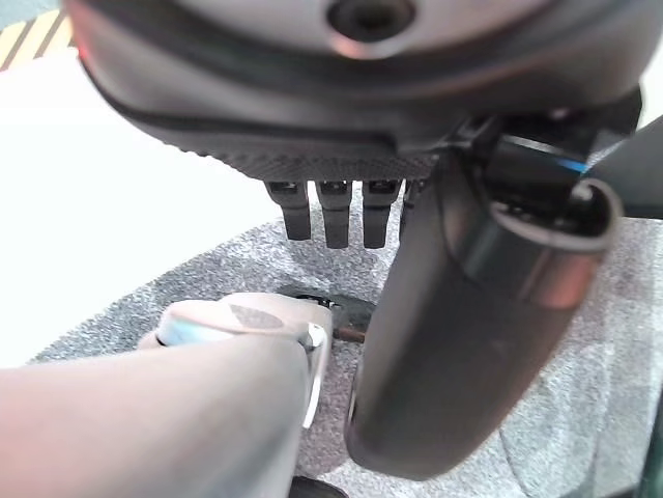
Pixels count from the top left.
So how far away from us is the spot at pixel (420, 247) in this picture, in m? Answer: ~0.064 metres
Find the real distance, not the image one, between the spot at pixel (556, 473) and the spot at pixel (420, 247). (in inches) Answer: ~25.8 inches
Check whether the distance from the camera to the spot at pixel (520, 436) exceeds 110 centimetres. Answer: nope
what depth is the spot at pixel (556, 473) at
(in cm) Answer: ~51.3 centimetres
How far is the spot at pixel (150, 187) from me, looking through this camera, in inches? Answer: ~19.6 inches
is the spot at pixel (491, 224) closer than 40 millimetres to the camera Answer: nope
